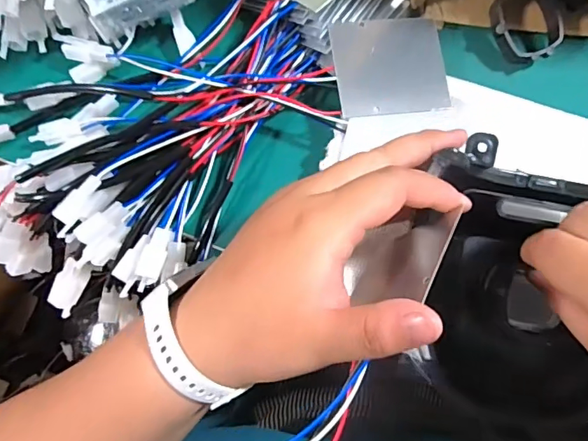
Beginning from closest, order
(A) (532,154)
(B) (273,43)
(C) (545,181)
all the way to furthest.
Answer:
(C) (545,181) → (A) (532,154) → (B) (273,43)

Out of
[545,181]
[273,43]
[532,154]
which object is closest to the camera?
[545,181]

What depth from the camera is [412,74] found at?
297 mm

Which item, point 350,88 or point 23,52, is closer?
point 350,88

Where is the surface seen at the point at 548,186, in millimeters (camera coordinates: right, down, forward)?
(133, -18, 242)

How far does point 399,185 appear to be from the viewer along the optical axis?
0.661 ft

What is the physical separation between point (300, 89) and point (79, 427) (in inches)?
8.91

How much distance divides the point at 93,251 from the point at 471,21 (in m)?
0.28

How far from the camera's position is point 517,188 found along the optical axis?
245 millimetres

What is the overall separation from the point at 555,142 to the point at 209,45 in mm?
225

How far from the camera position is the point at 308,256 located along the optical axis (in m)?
0.19

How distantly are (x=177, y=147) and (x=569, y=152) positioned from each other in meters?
0.23

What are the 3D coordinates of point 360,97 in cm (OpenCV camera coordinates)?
(4.0, -7.3, 29.0)

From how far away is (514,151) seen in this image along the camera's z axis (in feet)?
0.93

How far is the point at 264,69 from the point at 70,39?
0.12 m

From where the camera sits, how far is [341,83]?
291 mm

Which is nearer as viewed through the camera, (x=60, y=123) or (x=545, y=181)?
(x=545, y=181)

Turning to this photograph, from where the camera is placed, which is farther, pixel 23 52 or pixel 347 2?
pixel 23 52

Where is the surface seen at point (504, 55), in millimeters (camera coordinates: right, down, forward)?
(139, -109, 311)

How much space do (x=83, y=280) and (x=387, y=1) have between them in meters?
0.26

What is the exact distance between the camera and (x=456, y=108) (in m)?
0.29

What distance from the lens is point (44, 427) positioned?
271 mm

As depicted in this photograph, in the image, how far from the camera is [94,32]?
0.33m
